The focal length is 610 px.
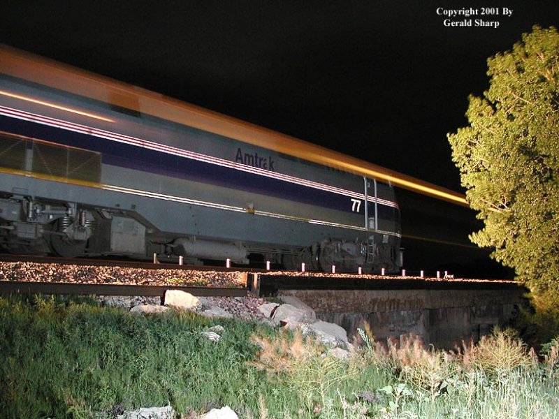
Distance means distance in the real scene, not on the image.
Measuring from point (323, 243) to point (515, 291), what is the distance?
1218cm

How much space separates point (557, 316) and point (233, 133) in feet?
30.3

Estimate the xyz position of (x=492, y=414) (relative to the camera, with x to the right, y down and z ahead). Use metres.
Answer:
(1.85, 1.78, 5.33)

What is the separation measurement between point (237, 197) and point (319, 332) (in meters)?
6.04

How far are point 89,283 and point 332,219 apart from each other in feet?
35.4

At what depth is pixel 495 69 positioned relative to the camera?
1398cm

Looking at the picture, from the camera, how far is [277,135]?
1844cm

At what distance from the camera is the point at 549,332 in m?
14.1

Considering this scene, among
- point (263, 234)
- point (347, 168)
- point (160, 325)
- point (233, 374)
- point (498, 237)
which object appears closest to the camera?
point (233, 374)

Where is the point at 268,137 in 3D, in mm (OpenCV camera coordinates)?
(-318, -2100, 18000)

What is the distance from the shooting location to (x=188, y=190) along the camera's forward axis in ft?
49.4

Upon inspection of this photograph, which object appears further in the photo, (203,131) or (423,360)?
(203,131)

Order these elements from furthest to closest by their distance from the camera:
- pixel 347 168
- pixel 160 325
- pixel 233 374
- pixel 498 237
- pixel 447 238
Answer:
1. pixel 447 238
2. pixel 347 168
3. pixel 498 237
4. pixel 160 325
5. pixel 233 374

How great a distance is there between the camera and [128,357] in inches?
277

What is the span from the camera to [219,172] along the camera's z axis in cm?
1603

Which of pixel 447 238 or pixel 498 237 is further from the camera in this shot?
pixel 447 238

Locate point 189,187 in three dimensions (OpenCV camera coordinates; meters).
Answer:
(-2.21, -0.54, 15.09)

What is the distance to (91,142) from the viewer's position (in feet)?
42.3

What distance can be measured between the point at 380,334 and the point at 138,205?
25.0ft

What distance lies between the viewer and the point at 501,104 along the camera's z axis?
1386 cm

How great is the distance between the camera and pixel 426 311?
1992cm

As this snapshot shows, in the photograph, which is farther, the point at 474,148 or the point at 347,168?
the point at 347,168

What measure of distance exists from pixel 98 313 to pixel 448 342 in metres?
14.9
